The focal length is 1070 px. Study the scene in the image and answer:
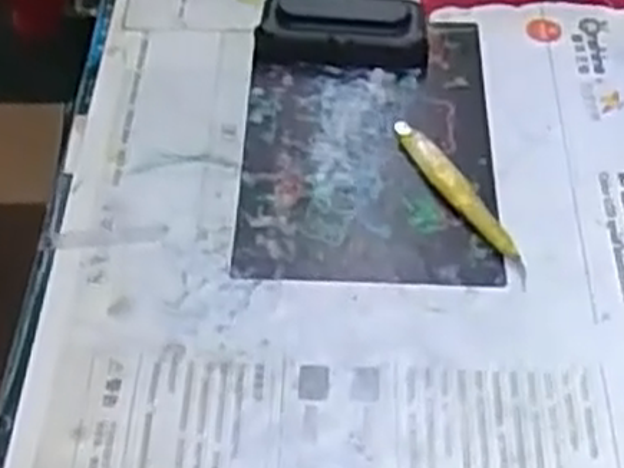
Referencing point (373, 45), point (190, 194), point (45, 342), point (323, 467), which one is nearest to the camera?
point (323, 467)

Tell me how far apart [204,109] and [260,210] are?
3.42 inches

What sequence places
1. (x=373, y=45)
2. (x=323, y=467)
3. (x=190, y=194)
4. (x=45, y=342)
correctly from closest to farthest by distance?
1. (x=323, y=467)
2. (x=45, y=342)
3. (x=190, y=194)
4. (x=373, y=45)

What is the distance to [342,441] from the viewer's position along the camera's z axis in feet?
1.66

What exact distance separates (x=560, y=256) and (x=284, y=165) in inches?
6.44

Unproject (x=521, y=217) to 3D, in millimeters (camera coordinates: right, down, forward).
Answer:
(117, -9, 602)

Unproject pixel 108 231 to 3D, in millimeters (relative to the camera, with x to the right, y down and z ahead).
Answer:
(-112, -1, 590)

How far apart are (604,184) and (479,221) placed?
0.276 feet

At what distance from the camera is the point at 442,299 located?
22.19 inches

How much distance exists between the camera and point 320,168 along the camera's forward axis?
61.9cm

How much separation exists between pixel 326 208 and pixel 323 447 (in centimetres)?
15.0

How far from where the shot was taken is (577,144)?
2.079ft

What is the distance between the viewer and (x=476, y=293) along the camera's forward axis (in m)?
0.57

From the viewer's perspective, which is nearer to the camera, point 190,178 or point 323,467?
point 323,467

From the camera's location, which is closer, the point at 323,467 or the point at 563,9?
the point at 323,467

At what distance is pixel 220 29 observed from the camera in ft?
2.30

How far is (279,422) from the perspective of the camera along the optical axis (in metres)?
0.52

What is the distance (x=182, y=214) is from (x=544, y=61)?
0.26 m

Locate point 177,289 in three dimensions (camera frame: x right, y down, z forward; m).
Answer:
(-0.071, 0.029, 0.568)

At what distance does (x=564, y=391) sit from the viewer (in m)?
0.53

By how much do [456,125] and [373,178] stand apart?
69 millimetres

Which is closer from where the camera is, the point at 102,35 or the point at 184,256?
the point at 184,256

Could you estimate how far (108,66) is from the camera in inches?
27.08
